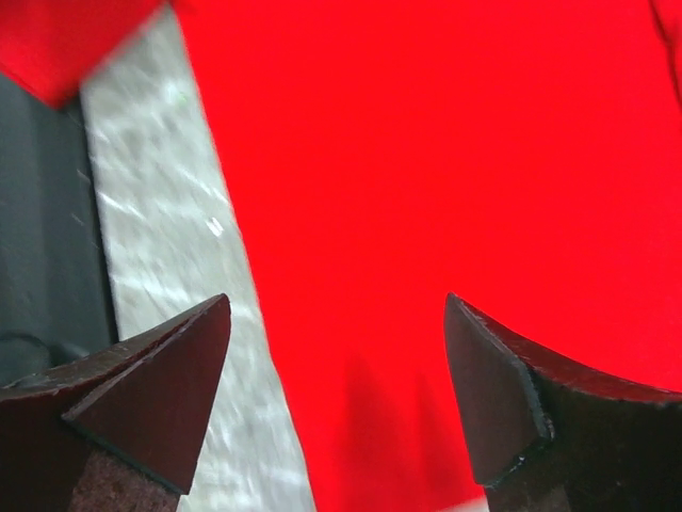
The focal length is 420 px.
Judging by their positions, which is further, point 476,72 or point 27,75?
point 27,75

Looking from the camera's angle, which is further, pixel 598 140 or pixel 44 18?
pixel 44 18

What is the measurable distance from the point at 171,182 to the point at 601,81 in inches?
9.95

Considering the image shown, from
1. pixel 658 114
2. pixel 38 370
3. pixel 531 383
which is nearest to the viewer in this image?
pixel 531 383

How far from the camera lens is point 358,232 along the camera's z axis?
24.2cm

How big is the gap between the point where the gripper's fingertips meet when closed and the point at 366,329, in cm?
9.6

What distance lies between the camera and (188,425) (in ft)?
0.368

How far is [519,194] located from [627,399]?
18.8 centimetres

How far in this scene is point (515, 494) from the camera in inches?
3.36

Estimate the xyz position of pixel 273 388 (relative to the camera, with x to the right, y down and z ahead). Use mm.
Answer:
(-45, 80, 249)

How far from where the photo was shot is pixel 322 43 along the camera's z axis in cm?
24.5

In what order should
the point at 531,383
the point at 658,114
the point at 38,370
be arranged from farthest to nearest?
the point at 38,370 → the point at 658,114 → the point at 531,383

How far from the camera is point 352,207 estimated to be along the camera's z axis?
242 mm

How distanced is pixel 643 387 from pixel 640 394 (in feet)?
0.036

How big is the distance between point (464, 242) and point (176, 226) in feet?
0.565

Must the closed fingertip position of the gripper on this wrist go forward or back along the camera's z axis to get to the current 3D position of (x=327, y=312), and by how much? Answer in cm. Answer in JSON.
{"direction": "forward", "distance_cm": 9.4}

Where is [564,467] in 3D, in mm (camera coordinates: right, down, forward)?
(34, 34, 65)

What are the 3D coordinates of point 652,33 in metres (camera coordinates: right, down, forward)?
(0.160, -0.116, 0.219)

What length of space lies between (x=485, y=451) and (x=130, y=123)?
0.267 m

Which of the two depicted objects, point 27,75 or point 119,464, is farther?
point 27,75

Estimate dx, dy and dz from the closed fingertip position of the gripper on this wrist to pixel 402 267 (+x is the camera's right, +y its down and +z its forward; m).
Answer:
(0.035, -0.011, 0.089)

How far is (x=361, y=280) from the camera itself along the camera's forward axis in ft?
0.792

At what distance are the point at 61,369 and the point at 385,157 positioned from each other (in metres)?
0.191

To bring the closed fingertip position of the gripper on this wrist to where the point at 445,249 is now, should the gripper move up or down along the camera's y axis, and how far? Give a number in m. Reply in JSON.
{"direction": "up", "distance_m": 0.021}

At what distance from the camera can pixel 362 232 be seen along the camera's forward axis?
0.241m

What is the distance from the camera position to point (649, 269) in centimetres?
22.0

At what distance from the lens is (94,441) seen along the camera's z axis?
7.2 cm
